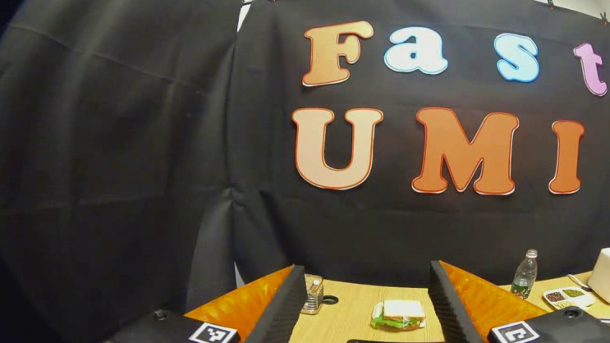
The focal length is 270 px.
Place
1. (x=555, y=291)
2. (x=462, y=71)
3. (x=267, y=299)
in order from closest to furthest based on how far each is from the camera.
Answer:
1. (x=267, y=299)
2. (x=555, y=291)
3. (x=462, y=71)

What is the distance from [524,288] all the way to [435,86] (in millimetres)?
796

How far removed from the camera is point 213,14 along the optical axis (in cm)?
83.8

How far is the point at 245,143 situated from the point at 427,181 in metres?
0.685

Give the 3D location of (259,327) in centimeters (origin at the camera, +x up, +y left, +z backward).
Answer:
(-7.0, 2.2, -8.7)

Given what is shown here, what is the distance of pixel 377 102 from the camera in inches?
33.18

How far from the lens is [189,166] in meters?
0.810

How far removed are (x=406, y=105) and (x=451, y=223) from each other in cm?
47.9

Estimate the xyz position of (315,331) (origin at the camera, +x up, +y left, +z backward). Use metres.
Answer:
(-0.443, 0.001, -0.530)

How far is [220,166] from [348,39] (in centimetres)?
72.7

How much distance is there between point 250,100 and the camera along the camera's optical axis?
1.008 meters

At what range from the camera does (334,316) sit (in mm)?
609

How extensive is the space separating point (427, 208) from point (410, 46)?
25.78 inches

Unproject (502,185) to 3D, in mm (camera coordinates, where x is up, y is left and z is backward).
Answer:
(-62, -618, -659)

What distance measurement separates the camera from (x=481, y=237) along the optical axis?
69.3 cm

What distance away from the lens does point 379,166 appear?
33.46 inches

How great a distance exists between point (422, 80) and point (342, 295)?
853mm

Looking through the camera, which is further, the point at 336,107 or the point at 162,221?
the point at 336,107

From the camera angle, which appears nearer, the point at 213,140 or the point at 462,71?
the point at 462,71

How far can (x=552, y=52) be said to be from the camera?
54.4cm

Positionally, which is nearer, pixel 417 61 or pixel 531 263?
pixel 531 263

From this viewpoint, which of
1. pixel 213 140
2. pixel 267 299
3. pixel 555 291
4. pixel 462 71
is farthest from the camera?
pixel 213 140

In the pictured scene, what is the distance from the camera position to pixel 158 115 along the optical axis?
2.235ft
